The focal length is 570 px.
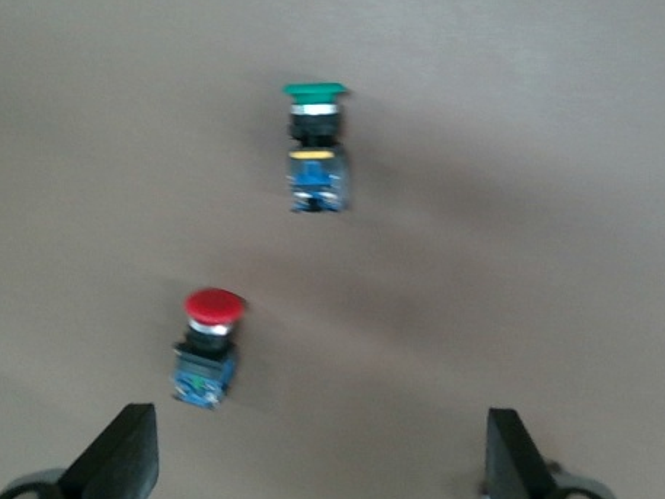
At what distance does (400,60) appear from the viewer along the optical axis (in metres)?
0.34

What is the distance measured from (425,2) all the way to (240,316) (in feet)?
0.81

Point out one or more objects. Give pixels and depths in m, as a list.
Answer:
- red button [213, 336]: 0.390 m

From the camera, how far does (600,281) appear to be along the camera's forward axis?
1.181ft

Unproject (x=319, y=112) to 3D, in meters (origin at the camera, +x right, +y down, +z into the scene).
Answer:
(-0.008, -0.082, 0.333)

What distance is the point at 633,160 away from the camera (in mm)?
335

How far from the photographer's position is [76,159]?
400 mm

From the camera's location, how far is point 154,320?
428 mm

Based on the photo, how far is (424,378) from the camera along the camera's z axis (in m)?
0.40

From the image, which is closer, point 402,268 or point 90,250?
point 402,268

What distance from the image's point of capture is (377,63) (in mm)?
345

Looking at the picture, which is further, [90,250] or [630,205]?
[90,250]

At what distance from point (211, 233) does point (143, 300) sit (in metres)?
0.08

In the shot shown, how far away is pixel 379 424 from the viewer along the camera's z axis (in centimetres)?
41.9

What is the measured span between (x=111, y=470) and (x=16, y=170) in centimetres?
35.1

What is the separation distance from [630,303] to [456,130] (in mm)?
162

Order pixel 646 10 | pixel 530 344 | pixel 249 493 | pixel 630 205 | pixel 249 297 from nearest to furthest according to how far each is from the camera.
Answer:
pixel 646 10
pixel 630 205
pixel 530 344
pixel 249 297
pixel 249 493

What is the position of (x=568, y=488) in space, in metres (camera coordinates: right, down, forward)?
(0.046, 0.046, 0.109)
